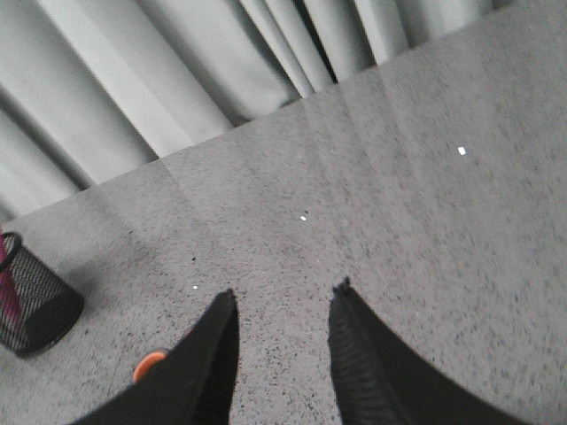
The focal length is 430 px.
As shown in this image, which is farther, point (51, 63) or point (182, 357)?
point (51, 63)

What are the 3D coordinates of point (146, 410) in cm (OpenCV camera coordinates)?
(-2.0, 3.0, 6.4)

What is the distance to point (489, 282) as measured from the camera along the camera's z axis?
278mm

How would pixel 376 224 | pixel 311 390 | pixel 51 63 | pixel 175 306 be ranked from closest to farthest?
pixel 311 390, pixel 376 224, pixel 175 306, pixel 51 63

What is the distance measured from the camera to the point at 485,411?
0.06m

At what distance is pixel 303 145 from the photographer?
0.52m

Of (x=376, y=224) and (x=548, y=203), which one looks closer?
(x=548, y=203)

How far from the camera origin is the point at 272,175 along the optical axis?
49.7cm

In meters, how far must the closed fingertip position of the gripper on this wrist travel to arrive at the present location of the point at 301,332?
0.20

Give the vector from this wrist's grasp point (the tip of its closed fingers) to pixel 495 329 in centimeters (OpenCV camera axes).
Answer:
(12.1, 4.2, 13.7)

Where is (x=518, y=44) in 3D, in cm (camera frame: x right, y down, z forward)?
(25.2, -17.2, 47.5)

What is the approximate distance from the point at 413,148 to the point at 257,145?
0.22 meters

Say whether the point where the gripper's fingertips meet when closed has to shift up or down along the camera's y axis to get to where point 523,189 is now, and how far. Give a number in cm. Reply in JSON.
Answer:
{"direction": "up", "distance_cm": 4.2}

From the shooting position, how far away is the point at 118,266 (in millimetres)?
492

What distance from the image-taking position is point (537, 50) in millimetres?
451

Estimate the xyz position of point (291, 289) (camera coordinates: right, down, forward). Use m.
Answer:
(0.003, 0.070, 0.348)

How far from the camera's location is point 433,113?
44.8 centimetres

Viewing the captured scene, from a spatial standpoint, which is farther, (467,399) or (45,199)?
(45,199)

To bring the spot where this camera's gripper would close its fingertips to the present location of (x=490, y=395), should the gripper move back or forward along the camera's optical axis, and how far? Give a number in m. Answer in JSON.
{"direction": "forward", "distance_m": 0.112}

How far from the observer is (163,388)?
70mm

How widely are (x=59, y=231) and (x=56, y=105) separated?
18.2cm

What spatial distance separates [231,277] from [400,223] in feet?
0.51

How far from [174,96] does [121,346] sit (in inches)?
14.58

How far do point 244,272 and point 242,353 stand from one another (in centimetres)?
8.4

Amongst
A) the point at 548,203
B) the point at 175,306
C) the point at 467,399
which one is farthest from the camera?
the point at 175,306

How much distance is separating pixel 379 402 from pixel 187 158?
1.952ft

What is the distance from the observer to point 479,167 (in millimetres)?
359
